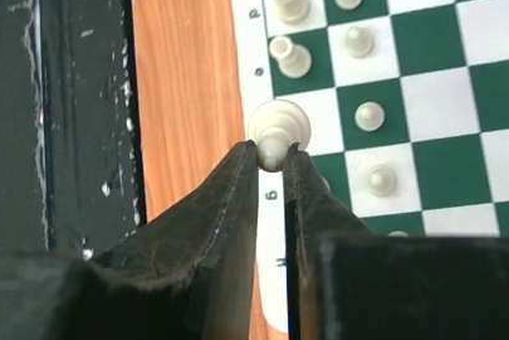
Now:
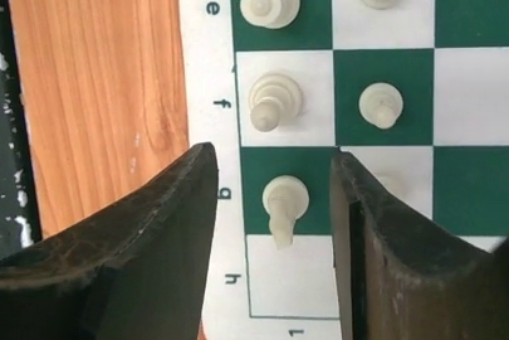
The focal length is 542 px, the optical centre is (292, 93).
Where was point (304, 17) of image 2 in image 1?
[315, 68]
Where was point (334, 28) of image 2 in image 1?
[335, 73]
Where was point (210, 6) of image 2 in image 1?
[257, 71]
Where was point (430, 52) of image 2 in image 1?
[397, 79]
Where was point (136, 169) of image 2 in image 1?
hidden
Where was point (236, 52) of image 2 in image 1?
[275, 97]
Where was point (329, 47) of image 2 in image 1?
[333, 85]
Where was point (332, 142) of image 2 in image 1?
[342, 149]
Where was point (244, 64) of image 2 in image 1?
[280, 104]
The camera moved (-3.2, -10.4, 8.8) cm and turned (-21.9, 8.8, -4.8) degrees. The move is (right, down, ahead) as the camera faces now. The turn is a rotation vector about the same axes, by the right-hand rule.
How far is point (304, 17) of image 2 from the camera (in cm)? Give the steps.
In image 1: (315, 68)
Lens distortion: small
Without the rotation = (315, 68) rotated by (21.9, -8.8, 4.8) degrees = (240, -157)
Disparity in y = -157 - 17 = -174 px
Pixels from centre = -157 - 93 = -250 px
Depth = (focal length * move down - pixels from centre * move ahead) / disparity = (542 * (-10.4) - (-250) * 8.8) / (-174) = (-5636.8 - (-2200)) / (-174) = -3436.8 / (-174) = 19.8 cm
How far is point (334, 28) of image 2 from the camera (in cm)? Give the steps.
In image 1: (335, 73)
Lens distortion: small
Without the rotation = (335, 73) rotated by (21.9, -8.8, 4.8) degrees = (262, -148)
Disparity in y = -148 - 28 = -176 px
Pixels from centre = -148 - 93 = -241 px
Depth = (focal length * move down - pixels from centre * move ahead) / disparity = (542 * (-10.4) - (-241) * 8.8) / (-176) = (-5636.8 - (-2120.8)) / (-176) = -3516 / (-176) = 20.0 cm
